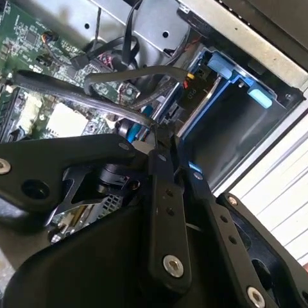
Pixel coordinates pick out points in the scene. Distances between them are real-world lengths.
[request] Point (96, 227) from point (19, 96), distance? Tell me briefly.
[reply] Measured point to point, point (96, 227) and point (19, 96) are 32.2cm apart.
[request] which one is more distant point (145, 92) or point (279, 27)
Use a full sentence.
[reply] Of the pair point (145, 92) and point (279, 27), the one farther out is point (145, 92).
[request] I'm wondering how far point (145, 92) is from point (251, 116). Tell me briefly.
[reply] The real-world distance between point (251, 116) and point (145, 92) is approximately 14.2cm.
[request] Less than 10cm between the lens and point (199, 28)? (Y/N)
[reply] N
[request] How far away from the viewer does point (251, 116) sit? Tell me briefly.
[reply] In this image, the depth of point (251, 116) is roughly 21.6cm.
